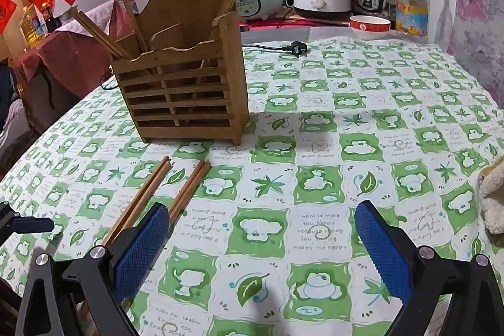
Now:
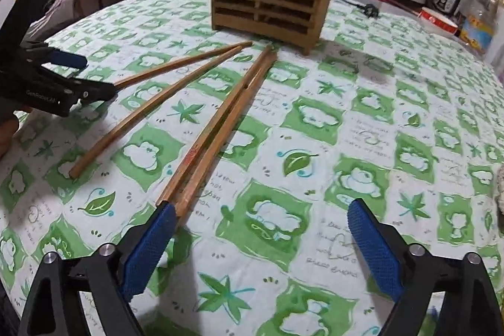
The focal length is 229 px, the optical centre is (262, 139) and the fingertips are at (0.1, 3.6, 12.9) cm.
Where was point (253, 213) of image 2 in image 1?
out of view
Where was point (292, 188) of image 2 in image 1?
[252, 315]
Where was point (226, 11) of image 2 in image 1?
[147, 123]
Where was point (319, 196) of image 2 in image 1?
[279, 316]
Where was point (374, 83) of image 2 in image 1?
[316, 152]
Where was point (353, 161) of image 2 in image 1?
[307, 267]
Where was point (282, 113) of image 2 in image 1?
[225, 237]
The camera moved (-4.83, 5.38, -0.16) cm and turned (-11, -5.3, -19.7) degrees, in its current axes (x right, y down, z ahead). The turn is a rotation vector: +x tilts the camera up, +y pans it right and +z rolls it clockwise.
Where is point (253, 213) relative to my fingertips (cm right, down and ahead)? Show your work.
Match in image 1: out of view, so can't triangulate
Depth: about 12.6 cm
Right of the camera = (x - centre x) * depth / focal length = (253 - 262) * 12.6 / 229 = -0.5 cm
Down from the camera = (y - centre y) * depth / focal length = (213 - 139) * 12.6 / 229 = 4.1 cm
From the fingertips = (right, down, depth) - fingertips = (-0.5, 4.1, 12.6) - (0.1, 3.6, 12.9) = (-0.6, 0.5, -0.3) cm
Would closing now pinch that exact spot? yes
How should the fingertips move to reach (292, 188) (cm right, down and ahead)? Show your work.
Match in image 1: (252, 315)
Lens distortion: too large to triangulate
Depth: about 14.0 cm
Right of the camera = (x - centre x) * depth / focal length = (292 - 262) * 14.0 / 229 = 1.8 cm
Down from the camera = (y - centre y) * depth / focal length = (188 - 139) * 14.0 / 229 = 3.0 cm
From the fingertips = (right, down, depth) - fingertips = (1.8, 3.0, 14.0) - (0.1, 3.6, 12.9) = (1.7, -0.6, 1.1) cm
Would closing now pinch that exact spot? maybe
